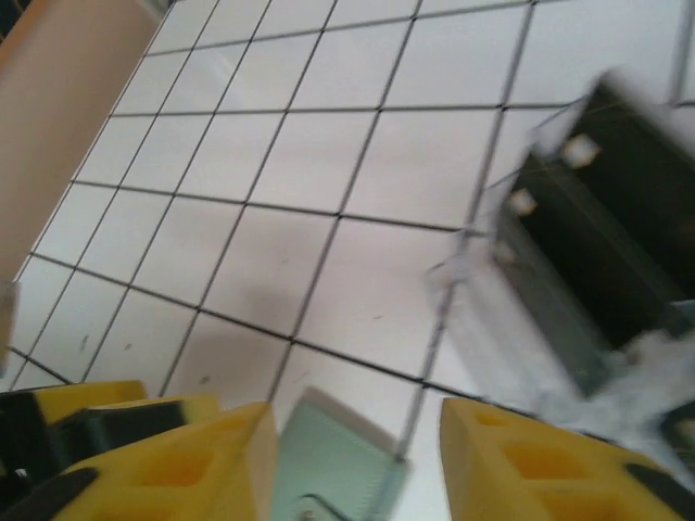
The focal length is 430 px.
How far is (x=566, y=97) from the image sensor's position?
28.5 cm

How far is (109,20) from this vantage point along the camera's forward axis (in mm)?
600

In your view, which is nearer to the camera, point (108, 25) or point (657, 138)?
point (657, 138)

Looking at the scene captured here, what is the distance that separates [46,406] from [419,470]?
219 mm

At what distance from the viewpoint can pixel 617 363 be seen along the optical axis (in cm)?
15.3

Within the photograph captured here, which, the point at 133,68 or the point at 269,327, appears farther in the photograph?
the point at 133,68

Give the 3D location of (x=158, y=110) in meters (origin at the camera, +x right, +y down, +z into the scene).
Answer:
(-0.226, -0.185, 0.509)

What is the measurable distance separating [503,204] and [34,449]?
28.6 centimetres

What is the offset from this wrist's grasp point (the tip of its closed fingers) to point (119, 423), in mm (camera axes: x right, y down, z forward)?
(-92, 28, 75)

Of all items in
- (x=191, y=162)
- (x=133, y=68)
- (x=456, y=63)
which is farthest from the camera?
(x=133, y=68)

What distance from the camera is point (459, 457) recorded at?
0.076m

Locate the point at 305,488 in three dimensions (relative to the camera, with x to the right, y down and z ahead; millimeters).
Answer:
(-25, 136, 259)

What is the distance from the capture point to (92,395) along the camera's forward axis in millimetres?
267

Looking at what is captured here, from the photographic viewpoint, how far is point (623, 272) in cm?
15.1

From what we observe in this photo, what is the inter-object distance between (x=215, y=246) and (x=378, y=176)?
0.509 feet

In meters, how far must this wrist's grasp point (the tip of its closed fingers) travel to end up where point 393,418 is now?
0.171

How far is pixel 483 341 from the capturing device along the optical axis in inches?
9.74

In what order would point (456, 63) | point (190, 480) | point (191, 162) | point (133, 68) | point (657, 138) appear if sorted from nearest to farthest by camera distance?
1. point (190, 480)
2. point (657, 138)
3. point (456, 63)
4. point (191, 162)
5. point (133, 68)

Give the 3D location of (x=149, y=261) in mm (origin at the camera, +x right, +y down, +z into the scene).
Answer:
(-188, -4, 407)

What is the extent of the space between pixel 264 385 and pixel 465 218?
17.9cm

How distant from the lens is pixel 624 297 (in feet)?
0.498

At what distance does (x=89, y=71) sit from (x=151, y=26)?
0.418ft

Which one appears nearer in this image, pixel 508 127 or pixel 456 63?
pixel 508 127

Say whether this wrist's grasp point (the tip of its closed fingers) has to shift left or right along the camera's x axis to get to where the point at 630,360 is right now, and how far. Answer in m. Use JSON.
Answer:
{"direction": "right", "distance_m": 0.099}

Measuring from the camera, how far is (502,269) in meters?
0.231

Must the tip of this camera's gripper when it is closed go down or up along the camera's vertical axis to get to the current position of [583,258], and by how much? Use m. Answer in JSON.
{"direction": "up", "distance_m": 0.037}

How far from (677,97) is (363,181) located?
204 millimetres
